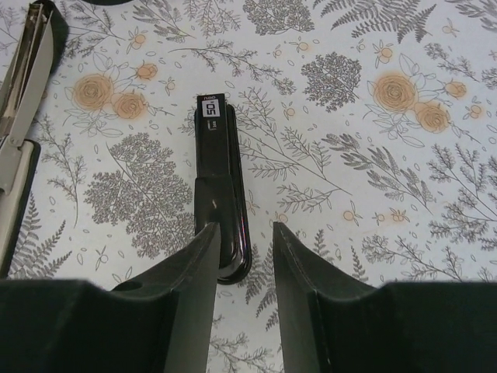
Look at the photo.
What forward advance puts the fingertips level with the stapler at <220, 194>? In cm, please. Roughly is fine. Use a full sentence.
The along-axis distance from the fingertips to the stapler at <220, 194> works out to 5 cm.
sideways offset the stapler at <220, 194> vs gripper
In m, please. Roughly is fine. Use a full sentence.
Lining my fingers up with the stapler at <220, 194> takes a sideways move of 0.02 m to the left.
